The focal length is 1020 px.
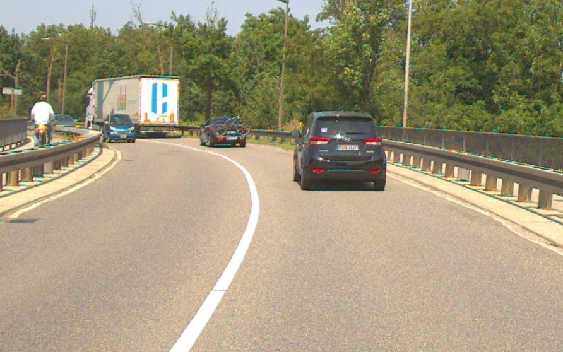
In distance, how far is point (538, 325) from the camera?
751 centimetres

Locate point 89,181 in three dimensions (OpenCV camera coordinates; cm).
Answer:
(-425, 11, 2364)

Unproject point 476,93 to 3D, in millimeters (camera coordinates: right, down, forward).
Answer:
(9146, -3705, 47262)

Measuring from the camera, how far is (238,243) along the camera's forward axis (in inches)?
493

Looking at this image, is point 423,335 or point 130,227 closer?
point 423,335

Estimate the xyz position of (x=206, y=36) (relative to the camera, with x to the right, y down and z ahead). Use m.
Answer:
(-5.06, -9.02, 69.97)

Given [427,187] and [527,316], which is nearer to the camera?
[527,316]

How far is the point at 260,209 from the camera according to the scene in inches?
662

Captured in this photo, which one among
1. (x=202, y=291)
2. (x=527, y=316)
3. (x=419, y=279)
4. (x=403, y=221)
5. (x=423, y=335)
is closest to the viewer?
(x=423, y=335)

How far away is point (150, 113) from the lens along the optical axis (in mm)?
67584

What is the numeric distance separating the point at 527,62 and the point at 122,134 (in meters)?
25.7

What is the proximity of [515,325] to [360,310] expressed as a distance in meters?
1.25

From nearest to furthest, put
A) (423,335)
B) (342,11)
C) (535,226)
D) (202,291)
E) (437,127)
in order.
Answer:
(423,335)
(202,291)
(535,226)
(437,127)
(342,11)

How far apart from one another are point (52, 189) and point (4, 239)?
7302 millimetres

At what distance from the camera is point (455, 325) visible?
24.7ft

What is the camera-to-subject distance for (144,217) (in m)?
15.8

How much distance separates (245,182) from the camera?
23528 millimetres

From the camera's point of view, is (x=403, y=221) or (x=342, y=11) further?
(x=342, y=11)

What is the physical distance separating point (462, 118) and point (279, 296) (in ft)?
108

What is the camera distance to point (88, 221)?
15422mm

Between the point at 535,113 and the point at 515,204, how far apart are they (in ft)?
81.1

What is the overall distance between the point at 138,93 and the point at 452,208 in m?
53.4

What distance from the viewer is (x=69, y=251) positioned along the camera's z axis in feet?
39.5
